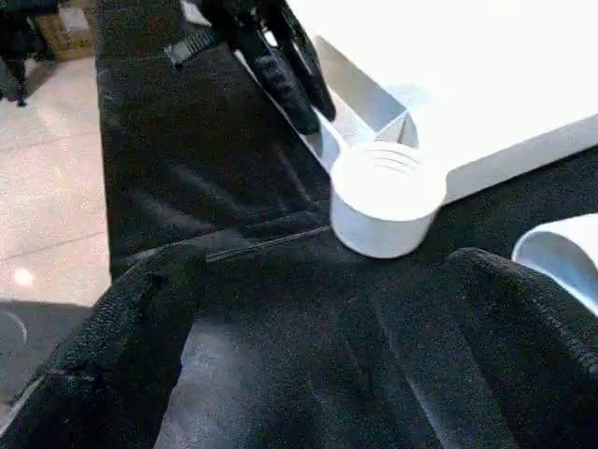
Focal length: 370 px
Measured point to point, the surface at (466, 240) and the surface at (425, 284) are 4.5 cm apart.
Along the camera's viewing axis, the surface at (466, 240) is 22.4 cm out.
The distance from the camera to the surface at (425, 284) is 20.4 cm.
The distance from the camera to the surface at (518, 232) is 22.9 cm.
